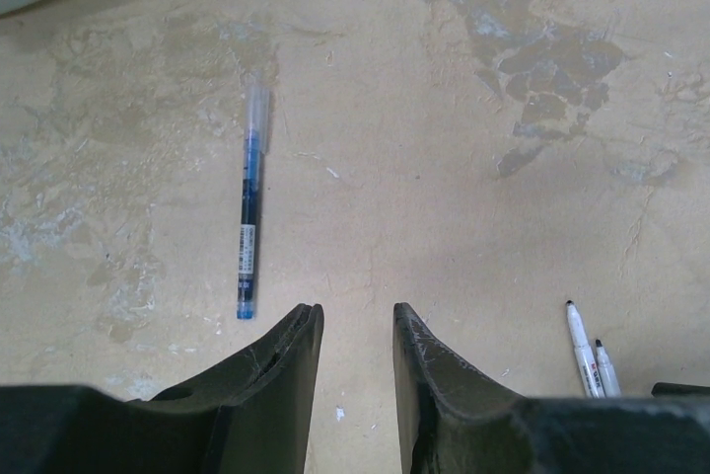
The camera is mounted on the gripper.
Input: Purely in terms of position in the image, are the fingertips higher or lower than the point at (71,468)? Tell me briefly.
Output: The fingertips are higher in the image.
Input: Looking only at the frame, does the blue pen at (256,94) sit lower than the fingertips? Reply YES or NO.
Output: NO.
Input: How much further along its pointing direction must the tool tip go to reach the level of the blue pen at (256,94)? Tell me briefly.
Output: Approx. 0.167 meters.
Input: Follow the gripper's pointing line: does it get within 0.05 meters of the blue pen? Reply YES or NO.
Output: NO
